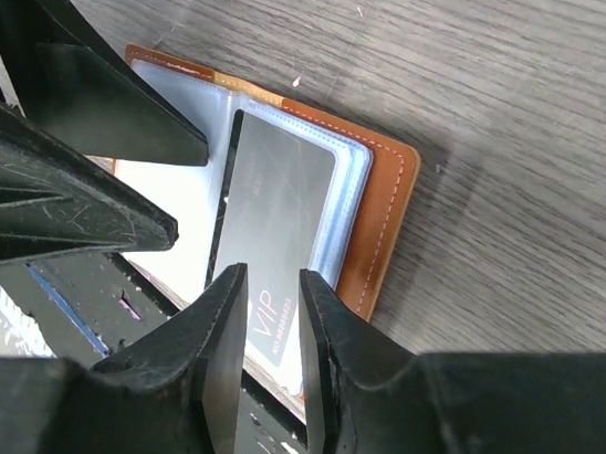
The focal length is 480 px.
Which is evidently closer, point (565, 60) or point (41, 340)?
point (565, 60)

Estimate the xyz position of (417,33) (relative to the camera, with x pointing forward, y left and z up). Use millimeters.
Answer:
(147, -35, 59)

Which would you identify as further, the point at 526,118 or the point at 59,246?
the point at 59,246

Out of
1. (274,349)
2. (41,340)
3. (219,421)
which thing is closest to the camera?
(219,421)

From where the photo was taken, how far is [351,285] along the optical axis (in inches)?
6.29

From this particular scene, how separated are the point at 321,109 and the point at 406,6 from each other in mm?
43

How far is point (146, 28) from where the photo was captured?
213 mm

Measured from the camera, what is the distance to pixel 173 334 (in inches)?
3.48

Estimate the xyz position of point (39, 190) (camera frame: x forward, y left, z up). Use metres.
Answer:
(0.143, 0.082, 0.011)

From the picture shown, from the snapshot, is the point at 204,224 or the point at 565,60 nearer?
the point at 565,60

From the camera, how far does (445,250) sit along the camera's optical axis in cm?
15.6

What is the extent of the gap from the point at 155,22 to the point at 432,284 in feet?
0.533

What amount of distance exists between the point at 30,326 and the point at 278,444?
22.2 centimetres

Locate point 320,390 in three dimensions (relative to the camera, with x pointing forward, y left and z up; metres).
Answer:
(0.088, -0.003, -0.030)

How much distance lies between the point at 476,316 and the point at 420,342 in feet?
0.073

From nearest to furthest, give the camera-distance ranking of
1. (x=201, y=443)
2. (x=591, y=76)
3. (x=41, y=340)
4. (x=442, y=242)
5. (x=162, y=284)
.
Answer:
(x=201, y=443)
(x=591, y=76)
(x=442, y=242)
(x=162, y=284)
(x=41, y=340)

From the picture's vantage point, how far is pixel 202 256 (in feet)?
0.655

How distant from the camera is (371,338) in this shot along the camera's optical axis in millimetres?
89

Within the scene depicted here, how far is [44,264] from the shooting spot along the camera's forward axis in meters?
0.312

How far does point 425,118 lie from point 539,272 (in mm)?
57

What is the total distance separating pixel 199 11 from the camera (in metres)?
0.194

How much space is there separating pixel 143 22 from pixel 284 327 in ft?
0.497

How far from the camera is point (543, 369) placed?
0.034 m
